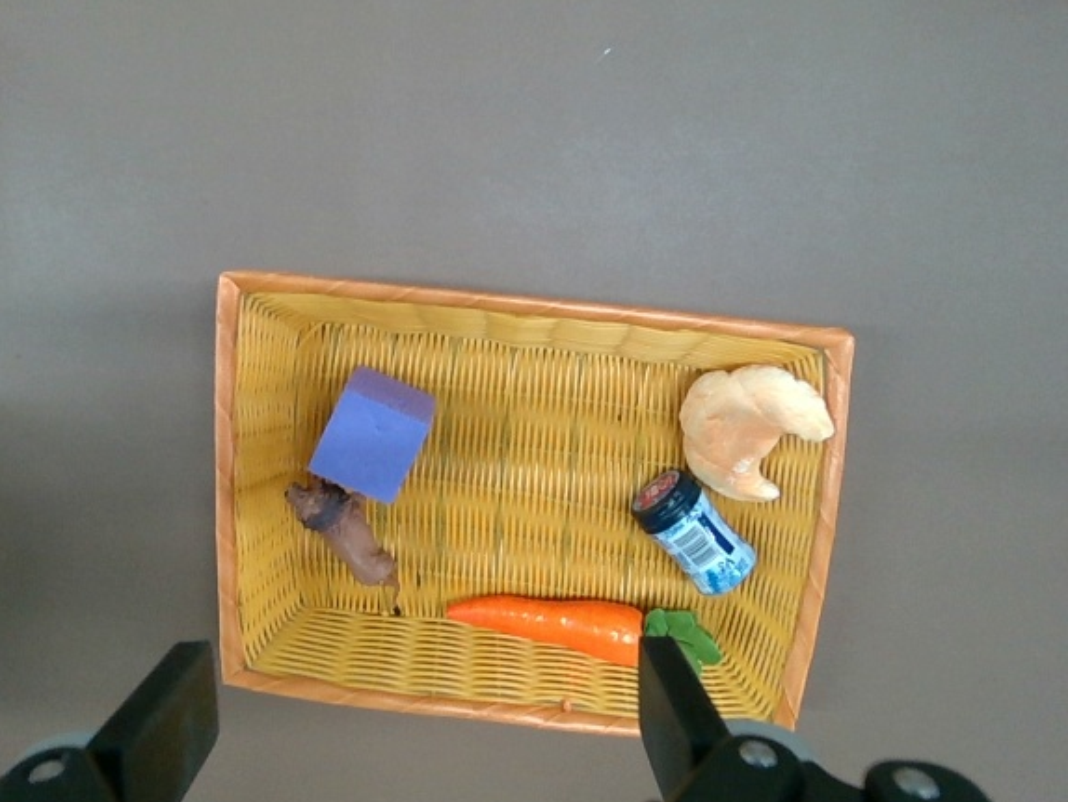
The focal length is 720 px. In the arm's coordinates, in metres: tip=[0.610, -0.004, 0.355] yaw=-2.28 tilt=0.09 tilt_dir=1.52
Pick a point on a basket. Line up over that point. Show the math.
Basket: pixel (557, 393)
Going straight down, the gripper lands at: (490, 388)
Gap right in the picture ≈ 0.046 m
Gap up in the picture ≈ -0.005 m
Picture right, in the arm's axes = (cos(yaw), sin(yaw)) = (cos(-2.28), sin(-2.28)) = (-0.651, -0.759)
Picture up, in the arm's axes = (-sin(yaw), cos(yaw)) = (0.759, -0.651)
Move = gap right × picture right + gap up × picture up = 0.046 × (-0.651, -0.759) + (-0.005) × (0.759, -0.651) = (-0.034, -0.032) m
Target = tip + move = (0.610, -0.004) + (-0.034, -0.032) = (0.576, -0.036) m
Distance to move = √((-0.034)² + (-0.032)²) = 0.047 m
Lined up before the move (within 0.02 m)? 0.047 ≥ 0.02, so no
